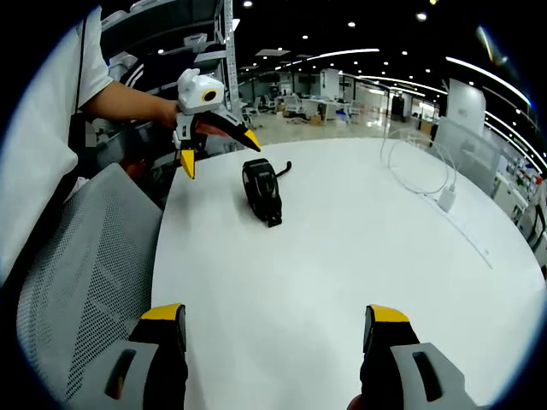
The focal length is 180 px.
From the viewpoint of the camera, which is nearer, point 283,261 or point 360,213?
point 283,261

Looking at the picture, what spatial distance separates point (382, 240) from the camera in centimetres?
24.7

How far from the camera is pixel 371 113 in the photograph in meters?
4.213

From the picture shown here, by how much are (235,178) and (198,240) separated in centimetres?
20.2

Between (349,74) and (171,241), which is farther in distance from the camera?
(349,74)

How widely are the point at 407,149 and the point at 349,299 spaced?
2.697 feet

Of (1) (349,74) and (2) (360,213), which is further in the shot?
(1) (349,74)

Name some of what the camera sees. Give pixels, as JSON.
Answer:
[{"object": "mesh chair", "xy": [77, 265]}]

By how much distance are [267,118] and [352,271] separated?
16.449 ft

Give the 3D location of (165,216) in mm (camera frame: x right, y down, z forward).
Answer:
(-227, -2, 321)

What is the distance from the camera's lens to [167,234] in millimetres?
279

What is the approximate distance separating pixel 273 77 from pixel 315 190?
571.1cm

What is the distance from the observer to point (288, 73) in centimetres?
419.2

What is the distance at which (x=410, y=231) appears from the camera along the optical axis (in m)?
0.254

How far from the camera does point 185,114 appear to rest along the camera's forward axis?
252 mm

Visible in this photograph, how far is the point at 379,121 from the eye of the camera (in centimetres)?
405.1

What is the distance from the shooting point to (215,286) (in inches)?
8.01

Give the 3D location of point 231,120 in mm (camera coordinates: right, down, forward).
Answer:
(-86, -187, 303)
